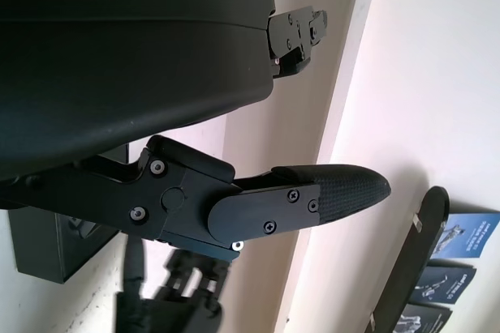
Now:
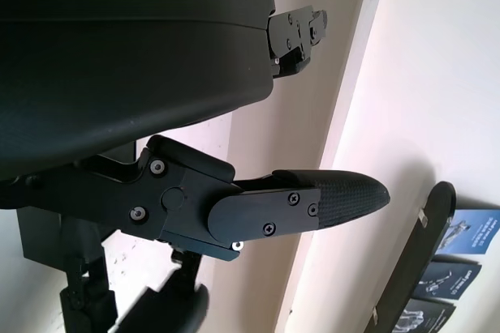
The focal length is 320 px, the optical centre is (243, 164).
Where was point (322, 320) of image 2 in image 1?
[319, 327]
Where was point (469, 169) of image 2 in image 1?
[462, 173]
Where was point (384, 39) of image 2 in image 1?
[375, 46]
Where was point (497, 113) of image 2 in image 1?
[487, 118]
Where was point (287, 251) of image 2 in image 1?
[283, 258]
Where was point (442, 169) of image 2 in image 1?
[435, 174]
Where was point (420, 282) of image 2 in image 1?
[417, 287]
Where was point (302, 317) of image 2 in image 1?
[299, 324]
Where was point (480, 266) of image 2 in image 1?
[475, 270]
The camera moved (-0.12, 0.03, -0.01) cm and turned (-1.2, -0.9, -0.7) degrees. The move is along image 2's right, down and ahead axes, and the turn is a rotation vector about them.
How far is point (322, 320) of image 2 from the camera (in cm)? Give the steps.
Match in image 1: (319, 327)
Lens distortion: small
Without the rotation = (319, 327) rotated by (1.2, 0.9, 0.7) degrees = (322, 320)
Parallax in x = 322 - 322 = 0 px, too small to triangulate
Depth by eye ≈ 76.8 cm
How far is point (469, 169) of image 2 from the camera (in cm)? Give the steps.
Match in image 1: (462, 173)
Lens distortion: small
Without the rotation = (462, 173) rotated by (1.2, 0.9, 0.7) degrees = (469, 169)
Parallax in x = 469 - 469 = 0 px, too small to triangulate
Depth by eye ≈ 56.6 cm
